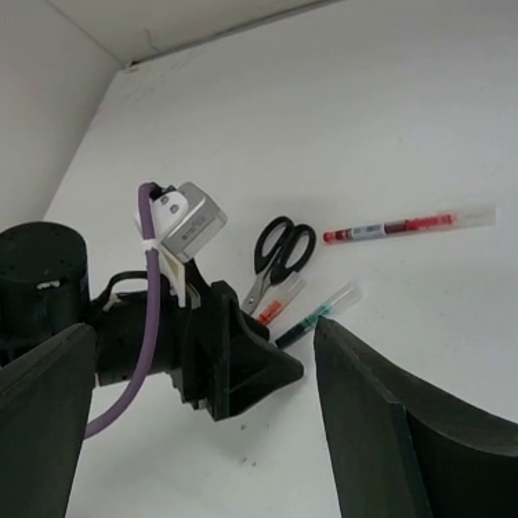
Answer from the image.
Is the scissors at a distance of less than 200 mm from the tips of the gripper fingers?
Nope.
